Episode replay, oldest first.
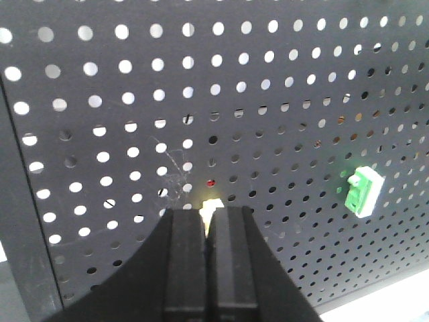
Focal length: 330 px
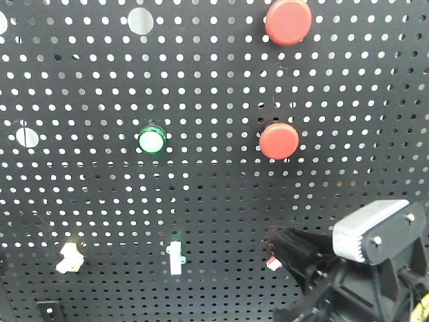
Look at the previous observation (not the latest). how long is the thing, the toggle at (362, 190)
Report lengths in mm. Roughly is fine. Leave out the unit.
38
